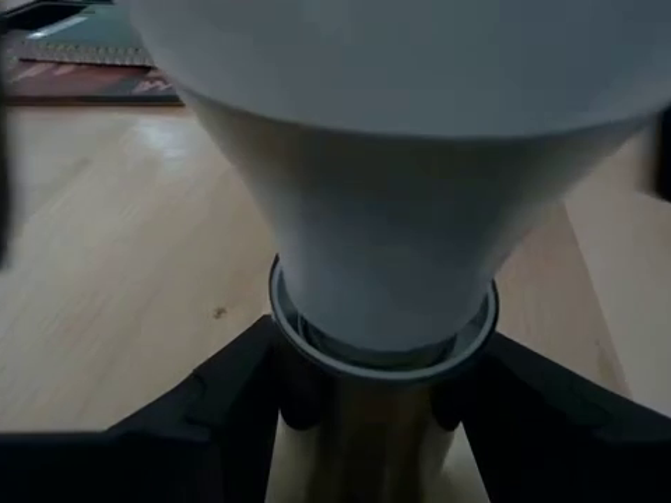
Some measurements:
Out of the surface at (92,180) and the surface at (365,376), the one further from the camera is the surface at (92,180).
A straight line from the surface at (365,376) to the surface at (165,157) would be 22.1 centimetres long.
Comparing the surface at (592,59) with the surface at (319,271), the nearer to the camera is the surface at (592,59).
